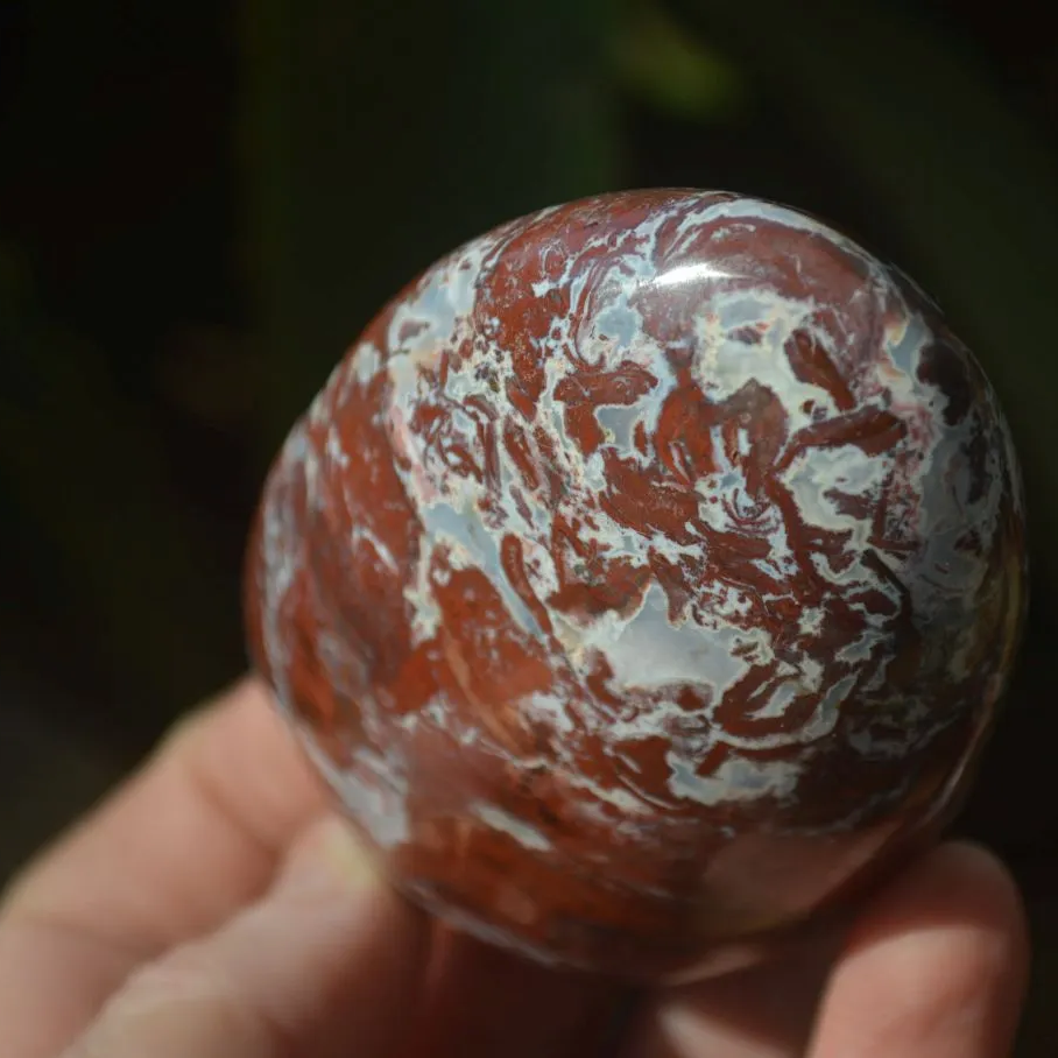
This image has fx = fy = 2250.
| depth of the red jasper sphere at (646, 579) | 16.9 cm |
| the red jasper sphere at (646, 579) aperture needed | 6.0 cm |
